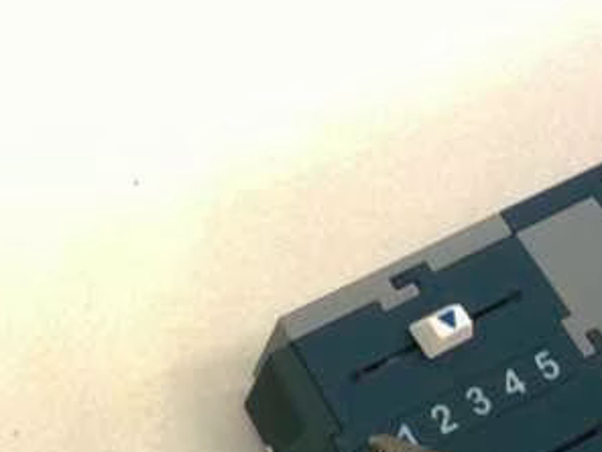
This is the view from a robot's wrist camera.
**How far off is the spot at pixel <310, 106> from whoever took this picture (m)? Answer in JSON.**
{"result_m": 0.486}

**the spot at pixel <566, 49> vs the numbered slider located at <448, 326>, which is further away
Answer in JSON.**
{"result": "spot at pixel <566, 49>"}

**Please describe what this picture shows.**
The picture shows part of a dark blue and grey device with a white sliding knob and a row of printed numbers, resting on a pale surface.

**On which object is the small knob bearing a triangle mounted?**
The knob is mounted on the top face of the dark device.

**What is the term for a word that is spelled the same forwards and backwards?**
Such a word is called a palindrome.

**How far is the spot at pixel <407, 155> from me, looking through this camera (m)? Answer in JSON.**
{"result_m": 0.482}

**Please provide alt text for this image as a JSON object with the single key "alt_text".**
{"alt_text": "Corner of a dark blue and grey device with a white slider and printed numerals, on a cream-coloured surface."}

**The spot at pixel <64, 377> — depth (m)? Answer in JSON.**
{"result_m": 0.398}

